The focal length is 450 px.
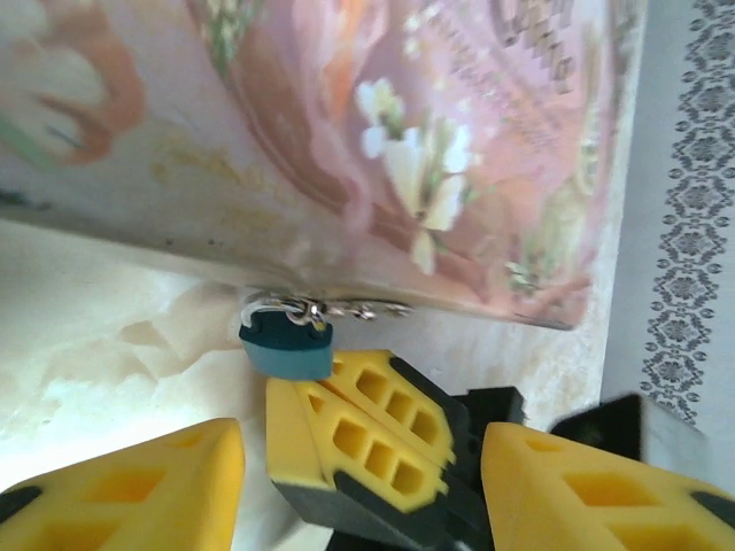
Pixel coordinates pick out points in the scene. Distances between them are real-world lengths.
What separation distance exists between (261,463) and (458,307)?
11.5 cm

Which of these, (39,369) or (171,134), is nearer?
(171,134)

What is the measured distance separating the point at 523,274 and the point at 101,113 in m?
0.112

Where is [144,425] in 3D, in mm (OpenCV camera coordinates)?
(-67, 45, 139)

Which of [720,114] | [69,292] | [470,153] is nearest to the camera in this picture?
[470,153]

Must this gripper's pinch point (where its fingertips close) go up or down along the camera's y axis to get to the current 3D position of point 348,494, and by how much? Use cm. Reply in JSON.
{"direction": "down", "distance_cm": 2.9}

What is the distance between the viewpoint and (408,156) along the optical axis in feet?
0.268

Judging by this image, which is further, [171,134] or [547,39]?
[547,39]

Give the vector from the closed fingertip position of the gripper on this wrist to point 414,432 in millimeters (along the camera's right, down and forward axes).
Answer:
(19, 21, 68)

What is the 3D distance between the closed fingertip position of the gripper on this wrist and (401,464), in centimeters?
6.2

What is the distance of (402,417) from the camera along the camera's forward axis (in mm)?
156

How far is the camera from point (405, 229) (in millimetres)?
84

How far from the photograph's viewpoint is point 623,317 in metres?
0.644

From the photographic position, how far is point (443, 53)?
85 millimetres

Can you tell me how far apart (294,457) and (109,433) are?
2.17 inches

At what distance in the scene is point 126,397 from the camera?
13.4 cm

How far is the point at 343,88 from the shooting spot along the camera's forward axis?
67mm

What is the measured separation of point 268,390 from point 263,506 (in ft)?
0.203

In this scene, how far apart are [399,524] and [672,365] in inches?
25.11

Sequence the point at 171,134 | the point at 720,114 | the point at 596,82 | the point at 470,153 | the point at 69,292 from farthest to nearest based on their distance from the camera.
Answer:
1. the point at 720,114
2. the point at 596,82
3. the point at 69,292
4. the point at 470,153
5. the point at 171,134

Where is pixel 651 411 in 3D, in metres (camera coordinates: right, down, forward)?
(0.081, 0.037, 0.124)

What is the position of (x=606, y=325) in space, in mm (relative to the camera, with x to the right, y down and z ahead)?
(324, 61, 589)

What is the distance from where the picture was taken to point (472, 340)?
30.0 centimetres

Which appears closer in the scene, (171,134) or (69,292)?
(171,134)

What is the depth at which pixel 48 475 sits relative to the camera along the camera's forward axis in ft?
0.222

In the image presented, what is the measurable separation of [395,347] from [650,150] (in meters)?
0.553

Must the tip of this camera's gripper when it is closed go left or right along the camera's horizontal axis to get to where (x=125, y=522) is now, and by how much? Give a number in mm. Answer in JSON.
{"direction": "left", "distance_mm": 31}
